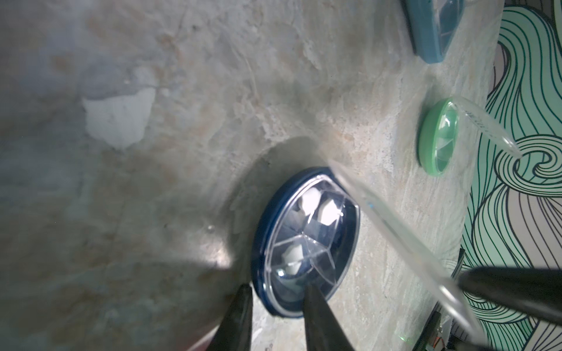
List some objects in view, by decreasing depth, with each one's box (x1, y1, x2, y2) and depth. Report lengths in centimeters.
green round pill organizer: [418, 98, 459, 176]; 20.2 cm
blue plastic container: [406, 0, 465, 64]; 14.0 cm
blue round pill organizer: [251, 167, 360, 318]; 10.8 cm

